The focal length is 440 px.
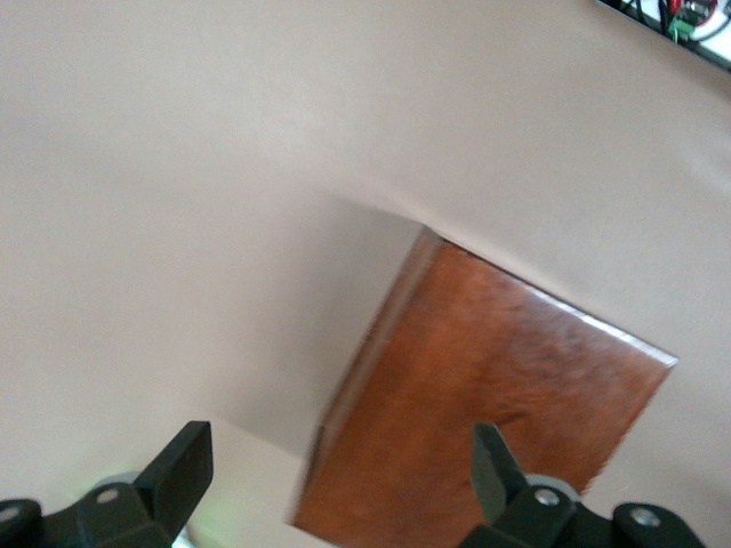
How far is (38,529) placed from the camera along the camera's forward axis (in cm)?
9.8

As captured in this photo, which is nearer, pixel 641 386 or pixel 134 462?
pixel 641 386

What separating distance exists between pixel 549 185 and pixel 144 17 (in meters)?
0.588

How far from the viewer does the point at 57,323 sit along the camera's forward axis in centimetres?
66.6

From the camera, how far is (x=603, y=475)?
0.671m

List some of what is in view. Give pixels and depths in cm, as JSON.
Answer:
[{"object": "box", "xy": [490, 400], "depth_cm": 43.3}]

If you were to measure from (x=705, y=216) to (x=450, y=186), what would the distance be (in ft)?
1.143

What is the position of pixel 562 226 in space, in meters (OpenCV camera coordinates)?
(0.266, -0.072, 0.606)

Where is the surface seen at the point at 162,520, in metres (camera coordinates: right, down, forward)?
(-0.055, 0.064, 0.116)

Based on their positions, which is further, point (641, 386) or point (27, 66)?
point (27, 66)

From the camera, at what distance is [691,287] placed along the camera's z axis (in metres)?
0.614

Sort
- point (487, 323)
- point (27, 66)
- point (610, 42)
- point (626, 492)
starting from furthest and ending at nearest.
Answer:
point (626, 492) → point (27, 66) → point (610, 42) → point (487, 323)

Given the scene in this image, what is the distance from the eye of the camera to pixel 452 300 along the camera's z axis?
1.372ft

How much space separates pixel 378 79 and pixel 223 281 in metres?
0.354

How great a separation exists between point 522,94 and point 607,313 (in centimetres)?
32.6

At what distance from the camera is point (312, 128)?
0.599m

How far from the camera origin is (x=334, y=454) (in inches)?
17.79

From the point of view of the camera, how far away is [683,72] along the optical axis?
56.8cm
